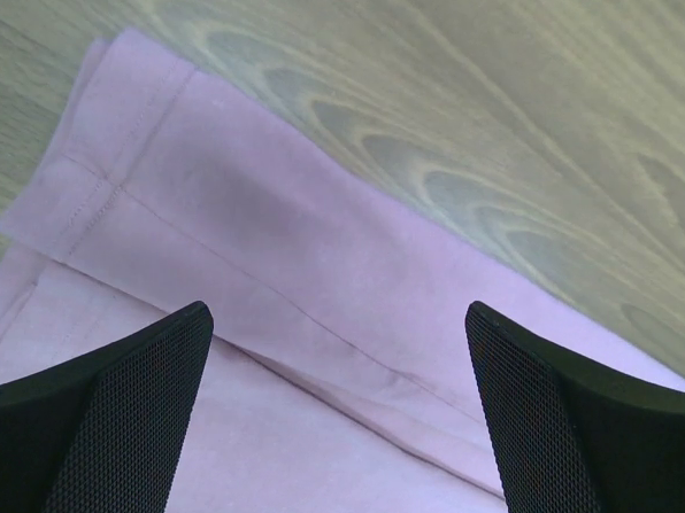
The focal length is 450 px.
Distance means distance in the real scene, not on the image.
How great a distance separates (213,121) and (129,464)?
138 mm

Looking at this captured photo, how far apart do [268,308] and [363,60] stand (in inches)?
4.75

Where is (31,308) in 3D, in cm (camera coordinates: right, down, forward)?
(-13.0, 2.2, 19.0)

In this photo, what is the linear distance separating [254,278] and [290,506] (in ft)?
0.421

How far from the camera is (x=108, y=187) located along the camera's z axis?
0.186m

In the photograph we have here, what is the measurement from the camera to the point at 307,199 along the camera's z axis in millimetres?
206

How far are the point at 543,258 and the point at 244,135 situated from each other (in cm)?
16.8

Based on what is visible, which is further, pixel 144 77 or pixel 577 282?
pixel 577 282

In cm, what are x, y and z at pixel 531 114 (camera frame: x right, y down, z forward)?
(9.5, -7.2, 22.2)

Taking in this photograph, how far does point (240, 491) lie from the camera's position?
23.1 cm

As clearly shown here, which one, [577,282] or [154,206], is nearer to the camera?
[154,206]

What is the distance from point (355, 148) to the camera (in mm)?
206

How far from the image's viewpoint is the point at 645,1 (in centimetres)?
22.3

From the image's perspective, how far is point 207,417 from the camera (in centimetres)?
21.8

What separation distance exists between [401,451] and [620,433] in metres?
0.204

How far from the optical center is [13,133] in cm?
17.5

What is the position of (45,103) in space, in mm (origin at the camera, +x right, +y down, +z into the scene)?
(-115, -59, 175)

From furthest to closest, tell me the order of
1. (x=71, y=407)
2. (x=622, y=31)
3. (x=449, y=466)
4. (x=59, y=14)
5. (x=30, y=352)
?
(x=449, y=466)
(x=622, y=31)
(x=30, y=352)
(x=59, y=14)
(x=71, y=407)

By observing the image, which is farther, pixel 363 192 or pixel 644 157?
pixel 644 157

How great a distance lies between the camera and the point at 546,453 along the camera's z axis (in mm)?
87

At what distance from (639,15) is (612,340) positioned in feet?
0.590

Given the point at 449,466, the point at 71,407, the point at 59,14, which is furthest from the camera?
the point at 449,466

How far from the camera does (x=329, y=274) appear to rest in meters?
0.216
